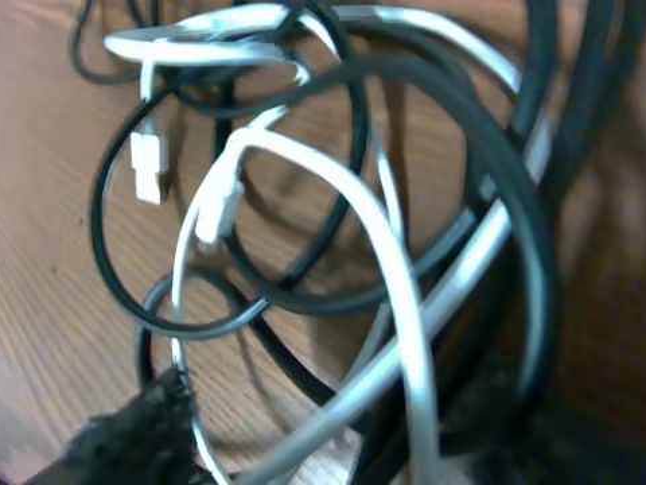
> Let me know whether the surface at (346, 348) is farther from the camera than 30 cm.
No
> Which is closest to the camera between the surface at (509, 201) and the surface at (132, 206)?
surface at (509, 201)
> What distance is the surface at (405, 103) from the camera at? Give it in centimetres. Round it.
12
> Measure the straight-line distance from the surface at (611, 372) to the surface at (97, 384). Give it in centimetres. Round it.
18
